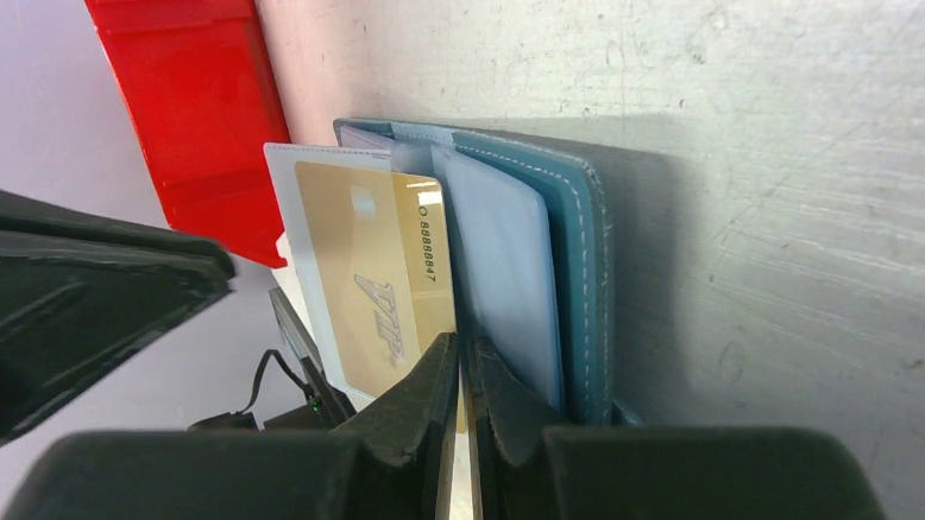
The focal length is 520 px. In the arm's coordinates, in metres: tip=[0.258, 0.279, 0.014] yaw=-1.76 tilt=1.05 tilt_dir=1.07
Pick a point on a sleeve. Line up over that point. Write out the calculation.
Sleeve: pixel (371, 285)
Spot straight below the gripper: (485, 338)
Offset right in the picture ≈ -0.030 m
Offset up in the picture ≈ 0.009 m
Picture right, in the arm's axes = (cos(yaw), sin(yaw)) = (cos(-1.76), sin(-1.76)) = (-0.188, -0.982)
Picture up, in the arm's axes = (-sin(yaw), cos(yaw)) = (0.982, -0.188)
Move = offset right × picture right + offset up × picture up = -0.030 × (-0.188, -0.982) + 0.009 × (0.982, -0.188) = (0.014, 0.028) m
Target = tip + move = (0.258, 0.279) + (0.014, 0.028) = (0.272, 0.307) m
Length of the move = √(0.014² + 0.028²) = 0.031 m
Already lined up (within 0.02 m)? 0.031 ≥ 0.02, so no
